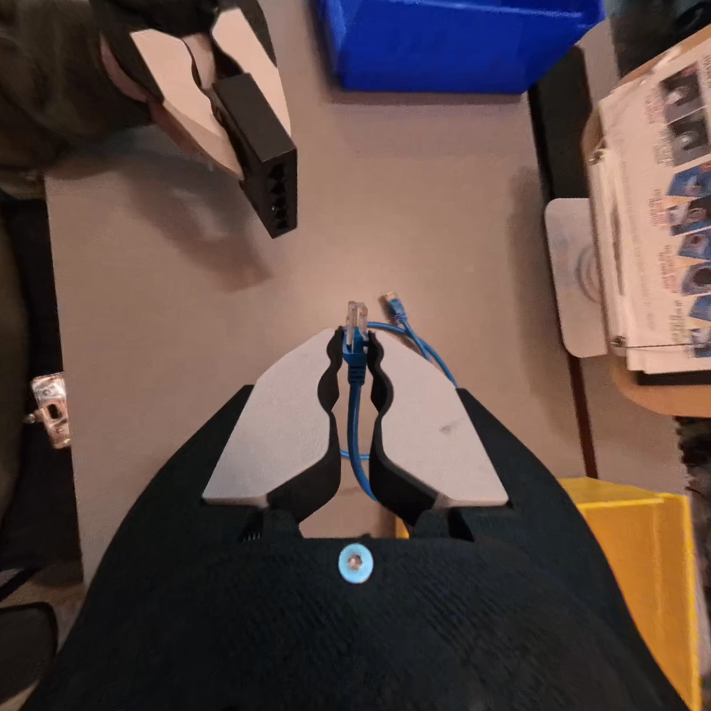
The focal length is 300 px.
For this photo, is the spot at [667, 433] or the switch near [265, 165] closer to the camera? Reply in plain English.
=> Of the spot at [667, 433] and the switch near [265, 165], the lower depth value goes to the switch near [265, 165].
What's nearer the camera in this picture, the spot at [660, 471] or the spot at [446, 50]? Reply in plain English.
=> Between the spot at [446, 50] and the spot at [660, 471], the nearer to the camera turns out to be the spot at [446, 50].
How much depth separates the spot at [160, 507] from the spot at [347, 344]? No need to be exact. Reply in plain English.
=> Along the viewing axis, the spot at [347, 344] lies beyond the spot at [160, 507] by 8 cm.
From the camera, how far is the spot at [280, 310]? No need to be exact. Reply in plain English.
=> In camera coordinates, the spot at [280, 310] has a depth of 33 cm.
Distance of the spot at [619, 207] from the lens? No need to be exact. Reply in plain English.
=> The camera is separated from the spot at [619, 207] by 30 cm.
